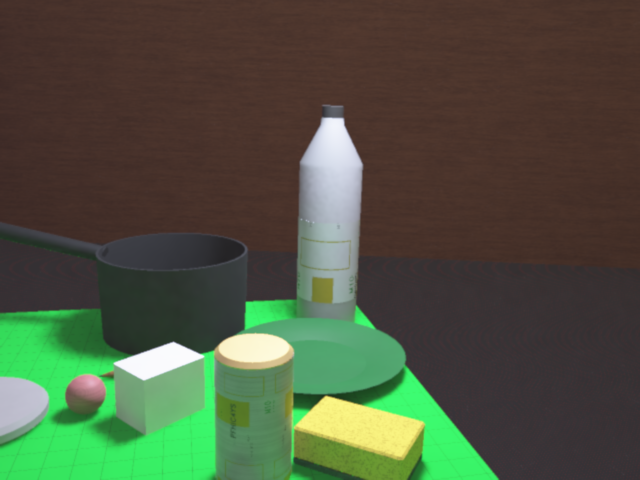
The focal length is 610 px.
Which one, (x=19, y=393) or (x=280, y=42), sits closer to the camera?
(x=19, y=393)

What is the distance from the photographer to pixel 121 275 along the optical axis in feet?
2.449

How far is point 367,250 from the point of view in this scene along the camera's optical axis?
13.160 feet

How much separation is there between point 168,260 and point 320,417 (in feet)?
1.482

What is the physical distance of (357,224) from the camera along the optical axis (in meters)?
0.860

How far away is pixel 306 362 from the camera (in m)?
0.756

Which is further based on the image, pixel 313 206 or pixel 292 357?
pixel 313 206

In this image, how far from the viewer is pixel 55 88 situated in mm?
3907

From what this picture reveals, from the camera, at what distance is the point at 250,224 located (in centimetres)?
402.6

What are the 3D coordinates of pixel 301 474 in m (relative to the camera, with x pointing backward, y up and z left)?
(-0.541, -0.208, 0.016)

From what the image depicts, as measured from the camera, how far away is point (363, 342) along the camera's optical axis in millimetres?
807

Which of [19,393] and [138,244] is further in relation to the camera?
[138,244]

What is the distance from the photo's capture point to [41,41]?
3.844m

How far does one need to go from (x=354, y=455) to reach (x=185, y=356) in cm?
21.1

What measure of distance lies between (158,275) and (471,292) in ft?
9.200

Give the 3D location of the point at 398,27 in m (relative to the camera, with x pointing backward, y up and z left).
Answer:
(-3.675, 1.278, -0.472)

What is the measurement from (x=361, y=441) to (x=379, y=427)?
29 mm
